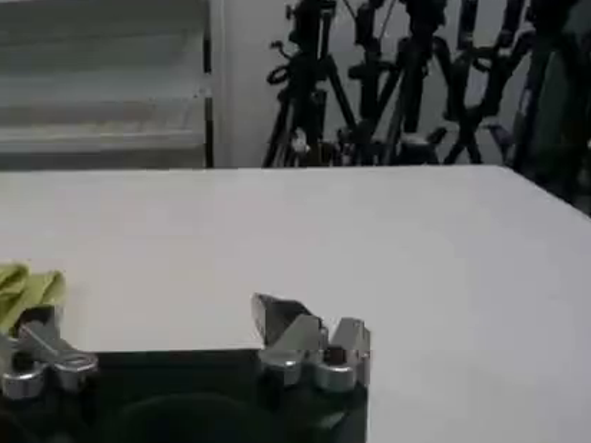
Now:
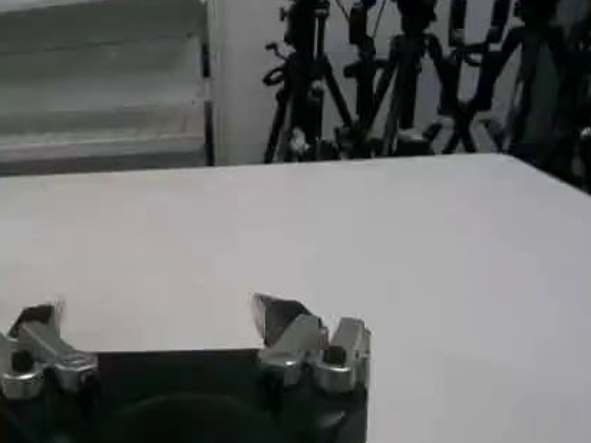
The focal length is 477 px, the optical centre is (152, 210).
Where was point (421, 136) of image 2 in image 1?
[425, 141]
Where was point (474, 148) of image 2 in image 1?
[478, 155]
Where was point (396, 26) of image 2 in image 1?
[404, 28]
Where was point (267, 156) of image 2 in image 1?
[268, 156]
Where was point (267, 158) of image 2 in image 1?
[268, 158]
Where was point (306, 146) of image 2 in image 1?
[307, 148]
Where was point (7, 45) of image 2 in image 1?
[12, 35]
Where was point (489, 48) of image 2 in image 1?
[499, 53]
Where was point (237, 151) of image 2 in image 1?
[237, 149]
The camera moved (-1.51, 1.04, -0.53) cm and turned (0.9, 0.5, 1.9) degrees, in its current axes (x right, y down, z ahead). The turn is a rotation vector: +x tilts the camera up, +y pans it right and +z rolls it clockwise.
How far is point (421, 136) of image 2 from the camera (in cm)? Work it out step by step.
In image 1: (425, 141)
Lens distortion: small
Without the rotation = (425, 141) rotated by (-0.9, -0.5, -1.9) degrees = (417, 140)
Parallax in x = 417 - 421 = -4 px, too small to triangulate
Depth by eye ≈ 125.4 cm
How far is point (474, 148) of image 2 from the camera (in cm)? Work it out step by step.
In image 1: (478, 155)
Lens distortion: small
Without the rotation = (478, 155) rotated by (-0.9, -0.5, -1.9) degrees = (469, 152)
Parallax in x = 469 - 474 = -5 px, too small to triangulate
Depth by eye ≈ 122.0 cm
